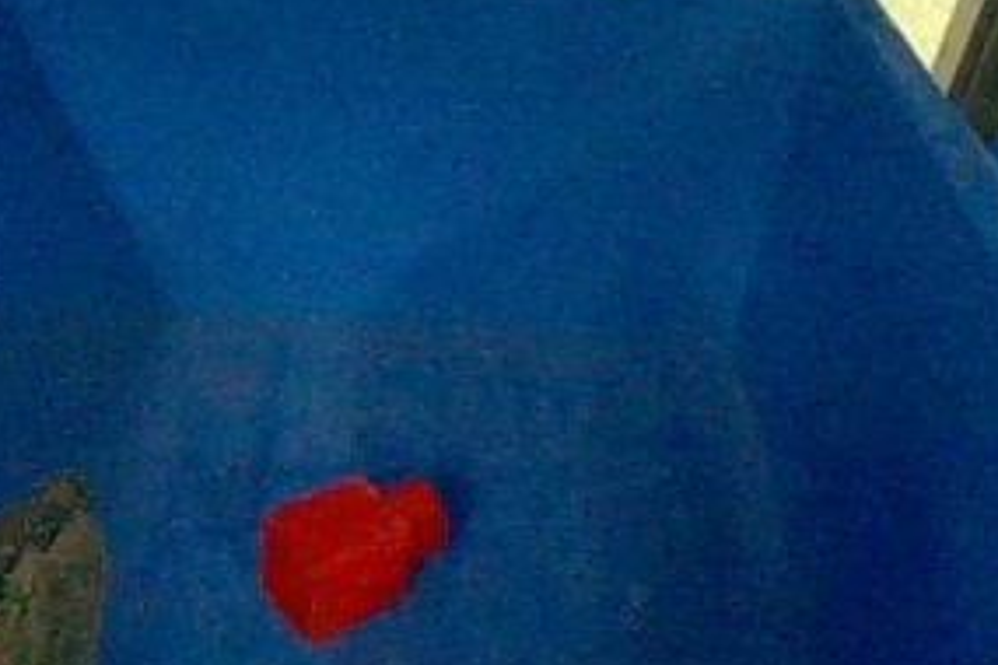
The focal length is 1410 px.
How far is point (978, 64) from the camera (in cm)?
97.4
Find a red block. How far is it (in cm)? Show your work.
Position in the image: (351, 554)
Endpoints: (266, 593), (447, 502)
Apparent size = √((447 - 266)² + (593 - 502)²) = 203 px
Physical size ≈ 6.5 cm
Depth = focal length · physical size / apparent size = 1410 · 6.5 / 203 = 45.1 cm
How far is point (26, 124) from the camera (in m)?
0.529
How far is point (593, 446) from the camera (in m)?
0.549
